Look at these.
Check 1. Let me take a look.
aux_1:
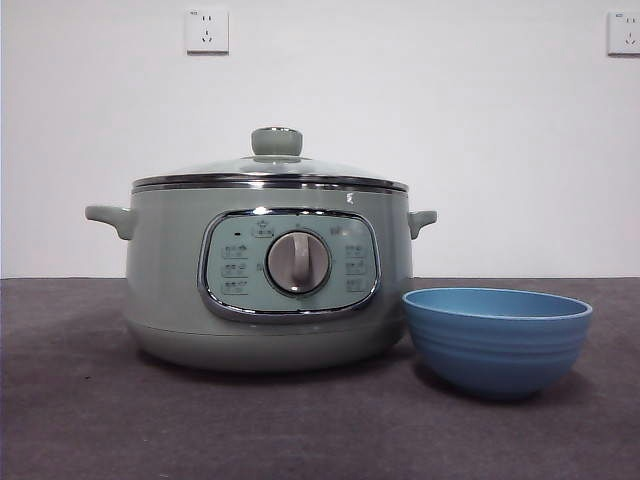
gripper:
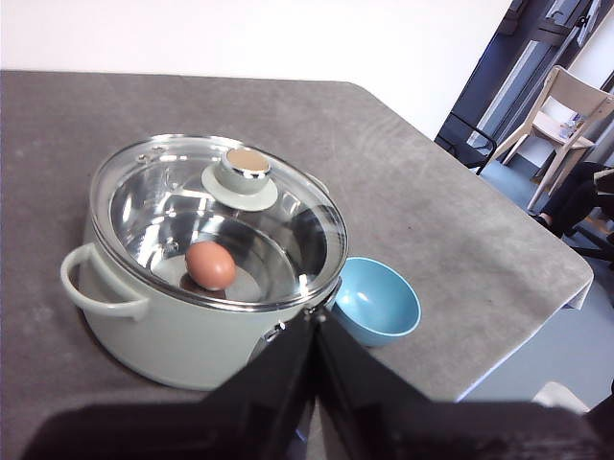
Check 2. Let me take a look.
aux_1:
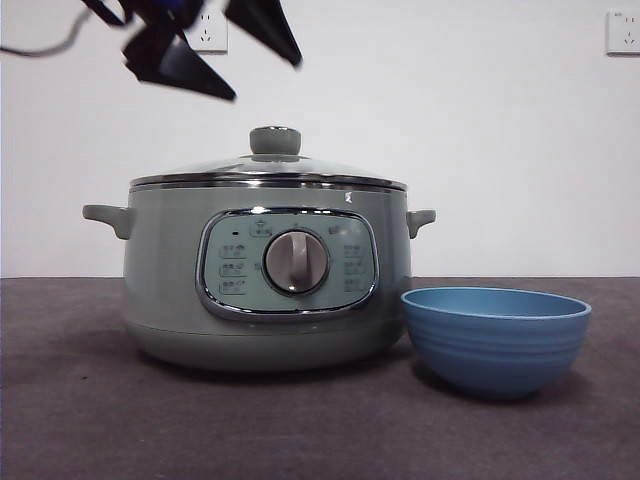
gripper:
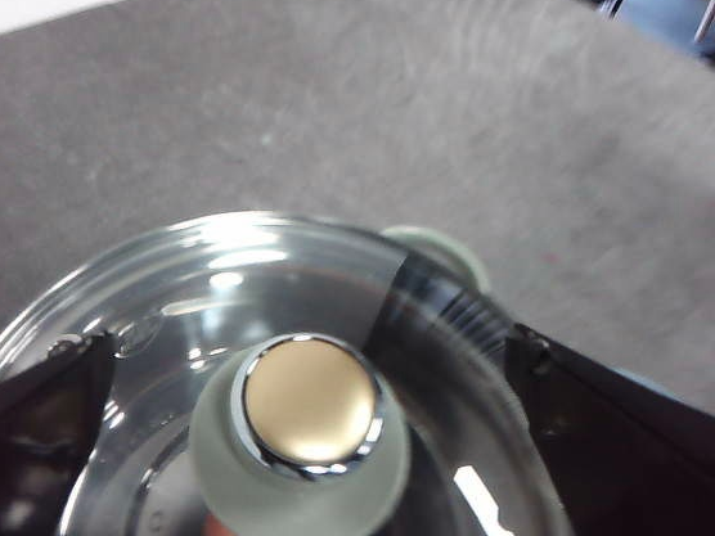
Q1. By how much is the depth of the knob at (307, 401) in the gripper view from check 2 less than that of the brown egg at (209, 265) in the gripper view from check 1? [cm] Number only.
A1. 25.9

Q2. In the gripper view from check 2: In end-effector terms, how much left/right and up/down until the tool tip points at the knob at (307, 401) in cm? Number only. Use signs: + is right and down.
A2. [-0.2, 3.8]

